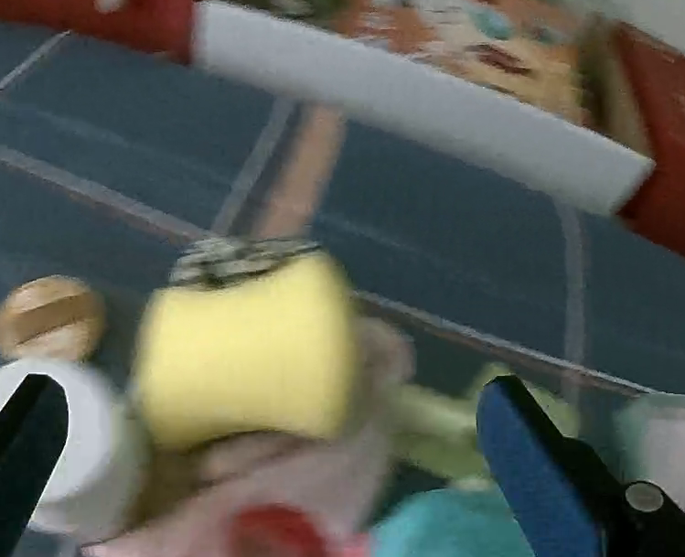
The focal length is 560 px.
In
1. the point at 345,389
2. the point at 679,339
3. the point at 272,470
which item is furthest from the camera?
the point at 679,339

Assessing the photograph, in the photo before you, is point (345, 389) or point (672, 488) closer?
point (345, 389)

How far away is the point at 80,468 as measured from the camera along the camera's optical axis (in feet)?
0.501

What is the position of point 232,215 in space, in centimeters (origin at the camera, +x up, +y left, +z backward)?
(3.9, 6.7, -33.9)

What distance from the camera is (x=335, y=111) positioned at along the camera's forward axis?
456 mm

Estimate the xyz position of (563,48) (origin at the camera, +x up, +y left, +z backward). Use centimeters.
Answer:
(22.7, -23.3, -50.8)

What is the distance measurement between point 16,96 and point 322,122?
0.763 feet

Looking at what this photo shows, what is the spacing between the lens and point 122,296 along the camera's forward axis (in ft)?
0.947

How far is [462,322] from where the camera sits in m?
0.341

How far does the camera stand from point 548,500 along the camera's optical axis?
0.084 metres

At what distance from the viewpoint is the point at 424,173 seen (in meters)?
0.410

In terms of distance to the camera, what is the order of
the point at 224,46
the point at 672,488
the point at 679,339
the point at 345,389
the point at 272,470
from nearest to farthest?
the point at 345,389 < the point at 272,470 < the point at 672,488 < the point at 679,339 < the point at 224,46

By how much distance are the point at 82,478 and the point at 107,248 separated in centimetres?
17.8

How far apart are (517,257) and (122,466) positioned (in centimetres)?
29.7

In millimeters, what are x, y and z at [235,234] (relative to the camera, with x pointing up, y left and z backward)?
(26, 64, -331)

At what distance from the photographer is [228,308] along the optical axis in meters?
0.239

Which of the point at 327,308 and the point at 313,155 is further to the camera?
the point at 313,155

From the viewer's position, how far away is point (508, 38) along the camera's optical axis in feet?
1.638

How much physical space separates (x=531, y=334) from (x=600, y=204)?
0.203 m

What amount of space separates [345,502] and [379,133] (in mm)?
281

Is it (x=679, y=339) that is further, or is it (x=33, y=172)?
(x=679, y=339)

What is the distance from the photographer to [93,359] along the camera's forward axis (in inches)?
10.47

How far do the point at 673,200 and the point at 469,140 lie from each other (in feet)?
0.814
